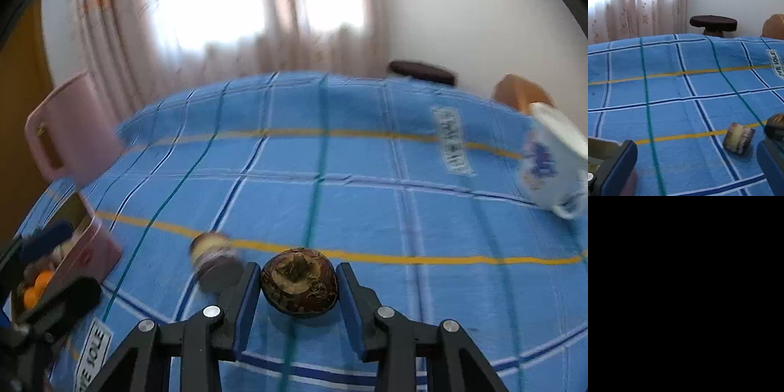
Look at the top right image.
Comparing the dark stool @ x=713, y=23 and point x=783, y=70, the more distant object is the dark stool @ x=713, y=23.
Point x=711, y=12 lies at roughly 2.245 m from the camera.
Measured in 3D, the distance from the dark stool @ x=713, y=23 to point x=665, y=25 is 0.596 m.
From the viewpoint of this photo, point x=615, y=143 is 0.144 m away.
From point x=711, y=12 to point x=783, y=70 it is 2.234 m.
